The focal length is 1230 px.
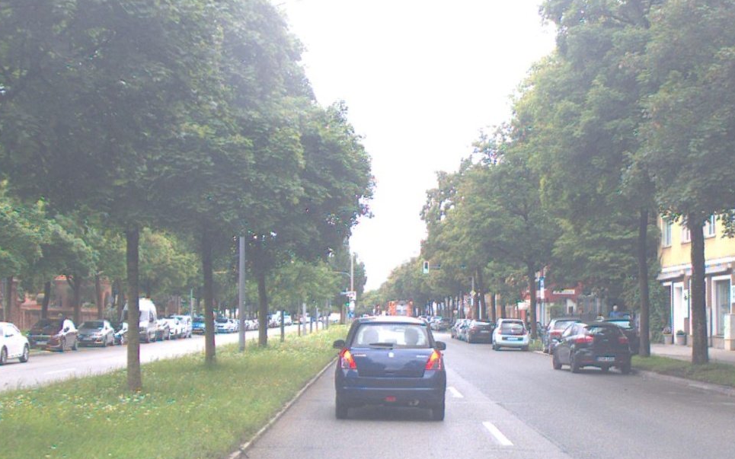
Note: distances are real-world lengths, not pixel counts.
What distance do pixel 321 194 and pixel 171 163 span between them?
341 inches

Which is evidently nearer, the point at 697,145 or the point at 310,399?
the point at 310,399

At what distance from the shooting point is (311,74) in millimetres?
28717

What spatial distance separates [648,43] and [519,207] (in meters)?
38.6

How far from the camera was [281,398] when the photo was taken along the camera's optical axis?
19.3 metres

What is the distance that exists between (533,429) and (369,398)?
2444 millimetres

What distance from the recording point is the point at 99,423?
1455cm

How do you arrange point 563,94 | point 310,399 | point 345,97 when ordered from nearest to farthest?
point 310,399 < point 563,94 < point 345,97

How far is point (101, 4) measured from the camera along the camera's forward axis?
424 inches

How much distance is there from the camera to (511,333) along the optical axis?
59.5m

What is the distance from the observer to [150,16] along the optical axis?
429 inches

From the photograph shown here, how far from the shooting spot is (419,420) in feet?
58.6

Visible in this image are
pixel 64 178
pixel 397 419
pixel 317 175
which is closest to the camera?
pixel 64 178

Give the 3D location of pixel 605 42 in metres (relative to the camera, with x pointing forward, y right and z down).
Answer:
(31.32, 6.04, -4.52)

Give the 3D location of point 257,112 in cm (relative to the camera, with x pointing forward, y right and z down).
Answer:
(1982, -174, -178)

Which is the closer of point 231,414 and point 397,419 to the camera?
point 231,414

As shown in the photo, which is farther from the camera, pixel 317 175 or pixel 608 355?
pixel 608 355

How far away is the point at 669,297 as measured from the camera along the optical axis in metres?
59.4

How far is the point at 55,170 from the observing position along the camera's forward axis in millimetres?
14350

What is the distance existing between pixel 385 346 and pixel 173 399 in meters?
3.16

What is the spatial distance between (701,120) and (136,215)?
42.7ft

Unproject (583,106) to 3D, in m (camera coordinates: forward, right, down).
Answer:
(34.21, 6.00, -3.26)

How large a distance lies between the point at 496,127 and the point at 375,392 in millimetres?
53195
